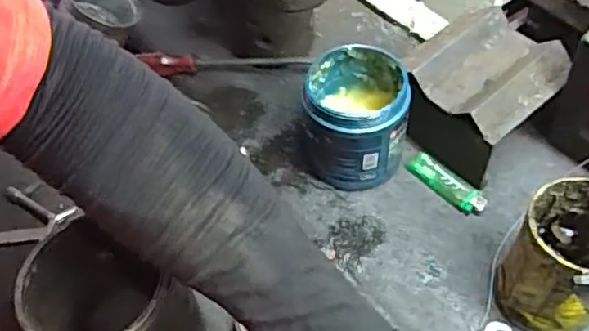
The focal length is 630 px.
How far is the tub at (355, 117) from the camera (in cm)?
57.1
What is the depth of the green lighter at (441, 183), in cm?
57.3
